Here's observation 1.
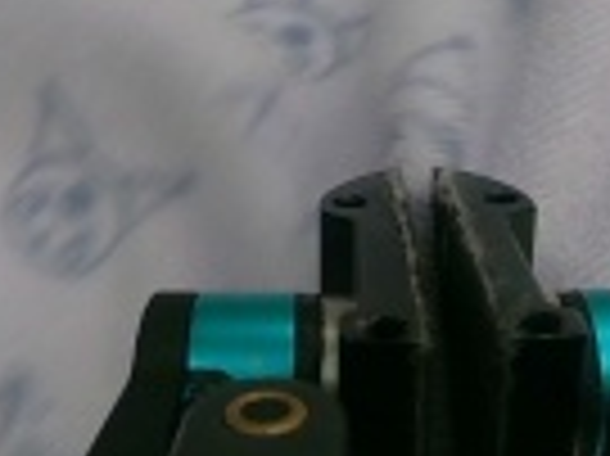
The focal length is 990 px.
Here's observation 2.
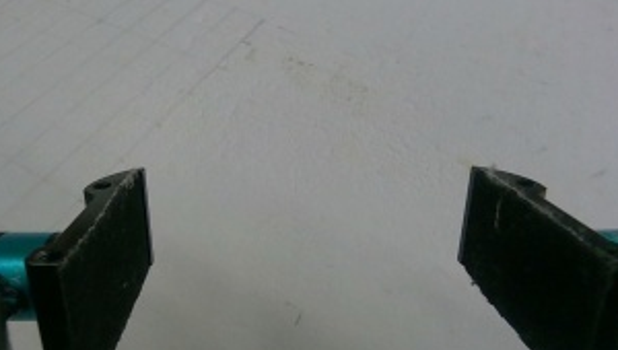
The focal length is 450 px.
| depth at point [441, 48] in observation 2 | 9.6 inches |
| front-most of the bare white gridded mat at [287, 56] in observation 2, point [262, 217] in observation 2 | point [262, 217] in observation 2 |
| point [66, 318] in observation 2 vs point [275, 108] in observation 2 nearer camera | point [66, 318] in observation 2 |
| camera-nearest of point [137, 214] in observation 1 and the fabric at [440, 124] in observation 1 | the fabric at [440, 124] in observation 1 |
